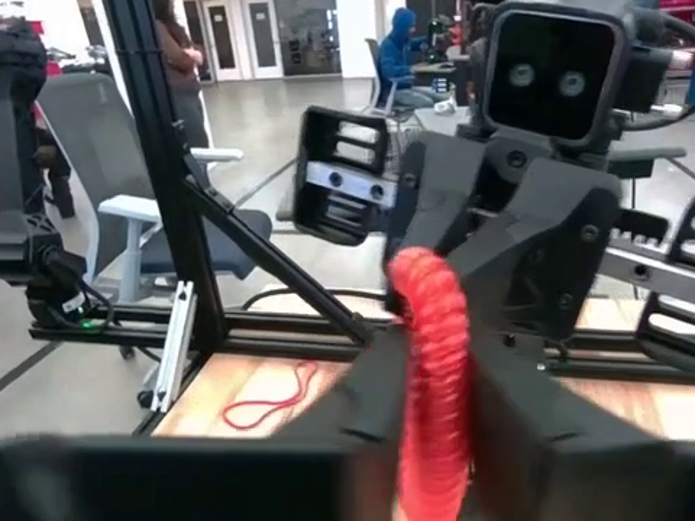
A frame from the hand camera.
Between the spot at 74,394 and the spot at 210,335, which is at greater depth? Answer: the spot at 74,394
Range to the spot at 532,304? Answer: It's about 0.16 meters away.
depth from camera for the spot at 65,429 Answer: Depth: 1.76 meters.
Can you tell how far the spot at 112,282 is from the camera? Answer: Depth: 1.68 meters.
